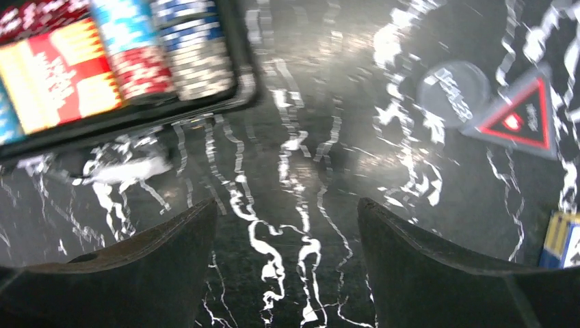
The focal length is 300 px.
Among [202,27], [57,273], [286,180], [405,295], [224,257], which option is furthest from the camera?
[224,257]

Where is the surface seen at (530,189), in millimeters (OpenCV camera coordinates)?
(198, 19, 242)

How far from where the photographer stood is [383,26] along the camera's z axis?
0.224 meters

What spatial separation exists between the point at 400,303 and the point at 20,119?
0.309 m

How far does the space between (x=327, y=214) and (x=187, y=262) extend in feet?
0.582

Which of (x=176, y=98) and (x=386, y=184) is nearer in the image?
(x=176, y=98)

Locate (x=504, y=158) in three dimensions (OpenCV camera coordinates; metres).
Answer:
(0.174, -0.007, 0.238)

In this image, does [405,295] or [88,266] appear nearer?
[88,266]

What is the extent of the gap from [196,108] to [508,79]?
0.237 meters

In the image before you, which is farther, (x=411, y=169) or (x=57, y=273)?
(x=411, y=169)

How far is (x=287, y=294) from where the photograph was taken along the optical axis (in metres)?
0.294

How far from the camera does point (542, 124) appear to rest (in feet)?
0.720

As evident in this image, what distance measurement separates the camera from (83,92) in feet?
0.744

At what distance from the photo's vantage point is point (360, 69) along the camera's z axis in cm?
23.3

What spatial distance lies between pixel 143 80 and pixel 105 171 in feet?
0.364

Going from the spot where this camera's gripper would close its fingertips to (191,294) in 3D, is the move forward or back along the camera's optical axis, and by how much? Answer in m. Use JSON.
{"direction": "back", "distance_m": 0.038}

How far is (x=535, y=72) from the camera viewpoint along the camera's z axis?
21.9 cm

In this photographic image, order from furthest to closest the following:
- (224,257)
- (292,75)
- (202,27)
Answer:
1. (224,257)
2. (292,75)
3. (202,27)

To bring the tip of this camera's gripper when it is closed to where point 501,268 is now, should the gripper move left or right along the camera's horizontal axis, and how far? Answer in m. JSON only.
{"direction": "right", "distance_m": 0.054}

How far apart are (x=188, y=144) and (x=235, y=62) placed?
94 mm

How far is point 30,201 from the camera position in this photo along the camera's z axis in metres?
0.299

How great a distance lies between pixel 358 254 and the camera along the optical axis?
27.5 cm

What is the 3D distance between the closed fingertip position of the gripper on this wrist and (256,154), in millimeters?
117

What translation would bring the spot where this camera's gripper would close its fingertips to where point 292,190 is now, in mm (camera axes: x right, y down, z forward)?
(9, 3, 116)

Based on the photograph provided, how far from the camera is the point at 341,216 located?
0.876ft

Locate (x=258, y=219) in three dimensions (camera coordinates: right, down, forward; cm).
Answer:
(-2.9, 4.8, 27.6)

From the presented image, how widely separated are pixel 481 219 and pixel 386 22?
7.21 inches
